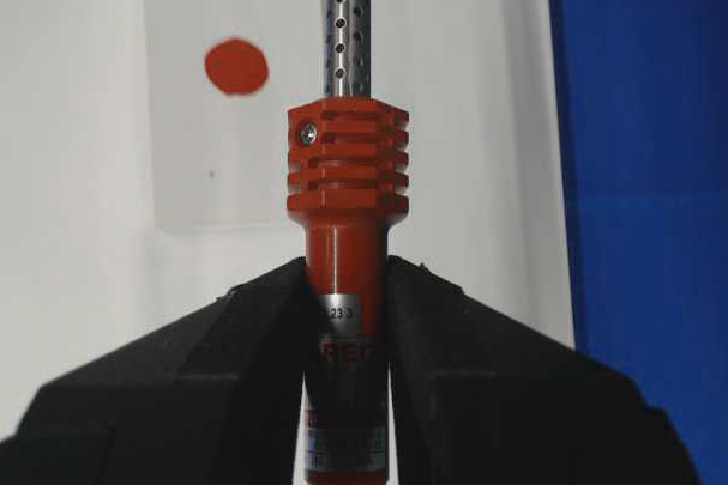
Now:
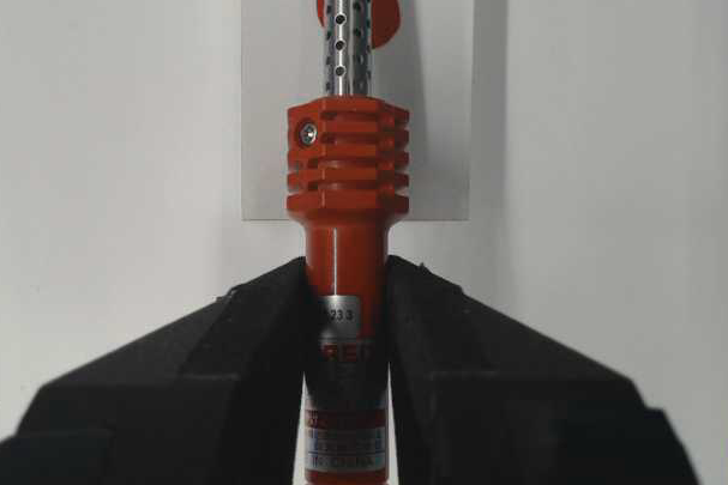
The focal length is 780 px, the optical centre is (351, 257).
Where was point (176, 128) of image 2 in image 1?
[104, 166]
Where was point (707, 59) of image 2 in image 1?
[518, 93]
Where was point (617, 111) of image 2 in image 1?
[451, 136]
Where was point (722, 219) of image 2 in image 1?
[544, 216]
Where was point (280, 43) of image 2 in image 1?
[180, 95]
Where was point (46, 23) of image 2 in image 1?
[0, 91]
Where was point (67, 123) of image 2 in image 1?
[18, 166]
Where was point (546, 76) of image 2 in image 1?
hidden
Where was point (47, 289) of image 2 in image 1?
[4, 297]
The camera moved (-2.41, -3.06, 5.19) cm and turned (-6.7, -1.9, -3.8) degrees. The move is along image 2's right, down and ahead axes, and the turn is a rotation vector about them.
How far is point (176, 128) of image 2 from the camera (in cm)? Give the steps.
In image 1: (104, 166)
Lens distortion: small
Corrected for the turn = (104, 166) rotated by (6.7, 1.9, 3.8) degrees = (137, 58)
Parallax in y = 58 − 128 = -70 px
Pixels from centre = 58 − 257 = -199 px
Depth = (focal length × move down − pixels from centre × move ahead) ÷ parallax = (780 × (-3.06) − (-199) × 5.19) ÷ (-70) = (-2386.8 − (-1032.81)) ÷ (-70) = -1353.99 ÷ (-70) = 19.3 cm
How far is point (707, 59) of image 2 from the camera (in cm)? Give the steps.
In image 1: (518, 93)
Lens distortion: small
Corrected for the turn = (518, 93) rotated by (6.7, 1.9, 3.8) degrees = (565, 6)
Parallax in x = 565 − 707 = -142 px
Pixels from centre = 565 − 351 = 214 px
Depth = (focal length × move right − pixels from centre × move ahead) ÷ parallax = (780 × (-2.41) − 214 × 5.19) ÷ (-142) = (-1879.8 − 1110.66) ÷ (-142) = -2990.46 ÷ (-142) = 21.1 cm
